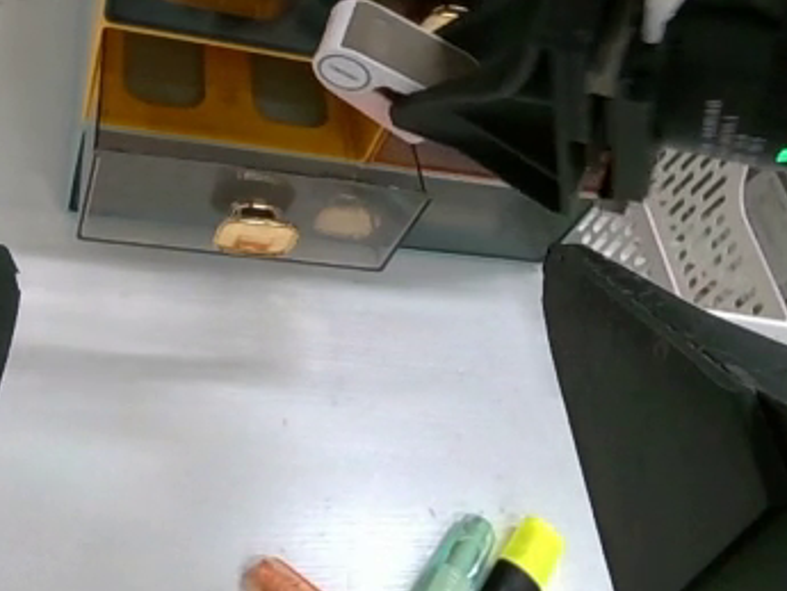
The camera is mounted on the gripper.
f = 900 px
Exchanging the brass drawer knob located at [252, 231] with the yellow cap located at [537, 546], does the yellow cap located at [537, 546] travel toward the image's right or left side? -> left
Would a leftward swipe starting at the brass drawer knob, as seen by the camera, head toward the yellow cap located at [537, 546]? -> no
